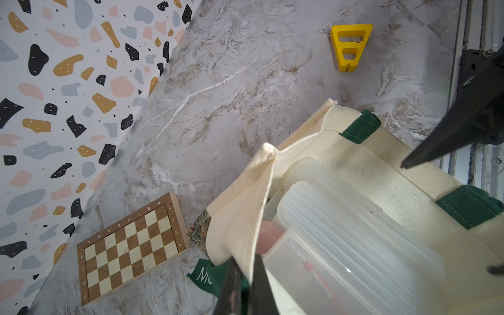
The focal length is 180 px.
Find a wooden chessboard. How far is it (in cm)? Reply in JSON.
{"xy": [134, 245], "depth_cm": 36.8}
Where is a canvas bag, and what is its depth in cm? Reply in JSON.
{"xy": [449, 213], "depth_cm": 21.4}
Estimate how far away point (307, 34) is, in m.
0.49
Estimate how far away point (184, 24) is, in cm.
60.8
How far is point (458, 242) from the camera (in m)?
0.21
